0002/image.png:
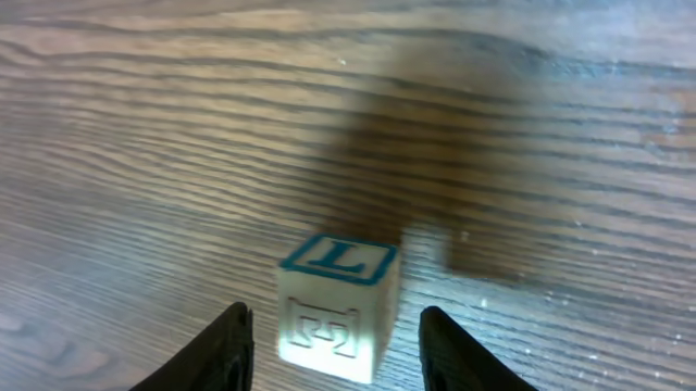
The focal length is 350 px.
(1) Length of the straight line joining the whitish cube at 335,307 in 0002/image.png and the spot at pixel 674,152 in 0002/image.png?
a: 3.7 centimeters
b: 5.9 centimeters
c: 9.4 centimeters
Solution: c
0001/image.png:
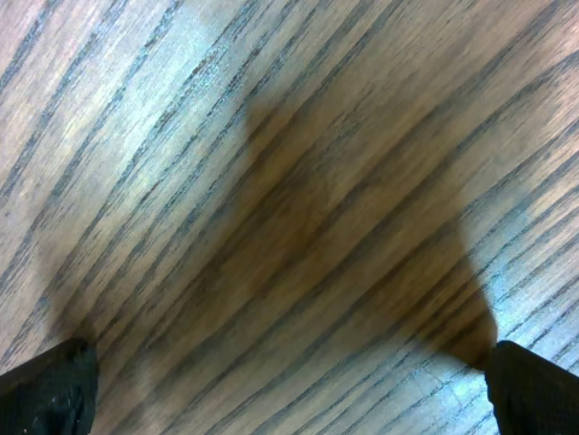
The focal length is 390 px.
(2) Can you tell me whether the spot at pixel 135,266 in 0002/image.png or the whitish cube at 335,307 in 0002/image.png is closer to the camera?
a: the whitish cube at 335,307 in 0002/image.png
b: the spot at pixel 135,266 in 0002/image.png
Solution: a
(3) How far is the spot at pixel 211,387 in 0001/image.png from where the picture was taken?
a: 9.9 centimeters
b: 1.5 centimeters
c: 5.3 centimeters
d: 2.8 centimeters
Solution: a
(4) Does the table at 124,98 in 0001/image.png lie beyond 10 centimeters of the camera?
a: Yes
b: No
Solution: b
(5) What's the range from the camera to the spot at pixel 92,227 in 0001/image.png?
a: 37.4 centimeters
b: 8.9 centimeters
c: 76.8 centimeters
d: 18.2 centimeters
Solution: b
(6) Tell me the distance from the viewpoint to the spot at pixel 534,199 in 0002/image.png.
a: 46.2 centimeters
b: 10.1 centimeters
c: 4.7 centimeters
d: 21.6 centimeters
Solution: b
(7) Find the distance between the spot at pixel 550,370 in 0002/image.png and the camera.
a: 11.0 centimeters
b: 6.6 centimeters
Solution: a
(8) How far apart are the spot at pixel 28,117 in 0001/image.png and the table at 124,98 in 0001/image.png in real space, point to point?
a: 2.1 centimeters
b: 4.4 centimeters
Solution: a
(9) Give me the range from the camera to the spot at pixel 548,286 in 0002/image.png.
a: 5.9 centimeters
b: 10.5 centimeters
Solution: b
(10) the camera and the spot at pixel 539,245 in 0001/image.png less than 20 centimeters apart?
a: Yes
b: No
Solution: a
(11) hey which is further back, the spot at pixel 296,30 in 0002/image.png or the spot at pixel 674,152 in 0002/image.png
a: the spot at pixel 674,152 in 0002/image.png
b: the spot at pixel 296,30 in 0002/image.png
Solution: b
